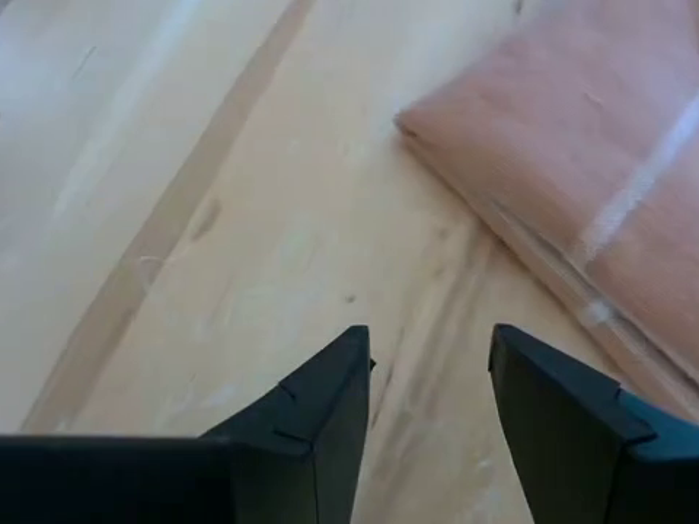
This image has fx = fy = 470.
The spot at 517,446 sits 8.6 cm from the camera.
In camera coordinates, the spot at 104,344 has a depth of 16.0 cm.
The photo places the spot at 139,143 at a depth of 18.0 cm.
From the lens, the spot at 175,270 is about 16.6 cm away.
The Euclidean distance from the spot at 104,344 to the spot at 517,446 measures 13.5 cm.
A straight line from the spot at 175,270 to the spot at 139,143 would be 5.3 cm long.
